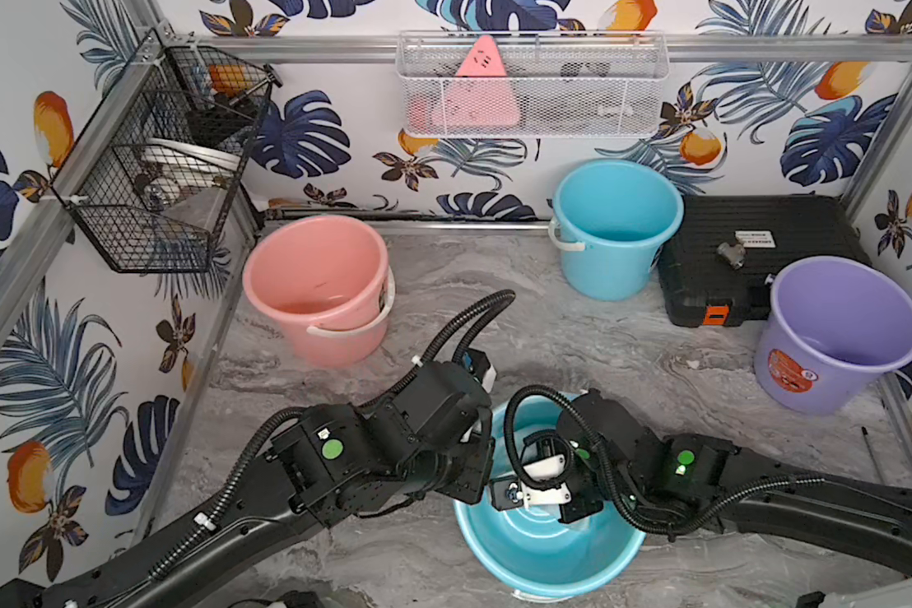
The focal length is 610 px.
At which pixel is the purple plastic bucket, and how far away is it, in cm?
(833, 326), 88.2 cm
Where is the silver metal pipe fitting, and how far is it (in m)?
(735, 254), 1.077 m
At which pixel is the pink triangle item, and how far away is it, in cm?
(481, 88), 93.9 cm
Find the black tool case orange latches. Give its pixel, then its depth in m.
(717, 266), 1.082 m
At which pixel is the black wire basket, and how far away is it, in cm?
(155, 182), 84.6 cm
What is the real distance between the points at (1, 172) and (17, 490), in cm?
35.3
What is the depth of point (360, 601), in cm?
81.3
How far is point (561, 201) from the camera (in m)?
1.035
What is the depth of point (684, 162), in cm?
115.4
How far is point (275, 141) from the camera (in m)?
1.128
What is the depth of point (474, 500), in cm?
60.4
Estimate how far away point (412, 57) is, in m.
0.948
